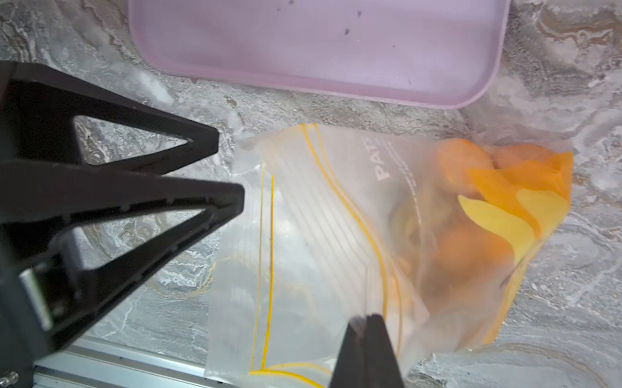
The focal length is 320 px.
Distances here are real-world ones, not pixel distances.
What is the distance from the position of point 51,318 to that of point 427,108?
0.22 m

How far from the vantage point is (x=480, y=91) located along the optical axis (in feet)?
0.66

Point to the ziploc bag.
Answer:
[349, 229]

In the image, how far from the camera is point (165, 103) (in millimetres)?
276

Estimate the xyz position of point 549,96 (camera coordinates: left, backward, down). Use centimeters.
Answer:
(-17.3, -20.3, -6.5)

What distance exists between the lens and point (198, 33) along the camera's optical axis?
251 mm

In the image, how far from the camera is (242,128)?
0.27 meters

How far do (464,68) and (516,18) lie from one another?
48mm

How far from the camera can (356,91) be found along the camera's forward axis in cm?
22.9

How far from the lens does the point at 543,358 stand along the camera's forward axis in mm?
256

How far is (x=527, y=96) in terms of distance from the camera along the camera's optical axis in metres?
0.21

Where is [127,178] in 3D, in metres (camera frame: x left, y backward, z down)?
(0.062, -0.123, -0.006)

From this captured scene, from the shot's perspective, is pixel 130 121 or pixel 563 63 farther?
pixel 563 63

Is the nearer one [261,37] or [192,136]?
[192,136]

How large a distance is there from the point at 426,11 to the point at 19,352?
254 millimetres

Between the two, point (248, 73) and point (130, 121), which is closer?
point (130, 121)

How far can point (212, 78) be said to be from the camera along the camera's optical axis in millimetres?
248

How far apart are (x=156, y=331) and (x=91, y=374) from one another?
0.278 ft
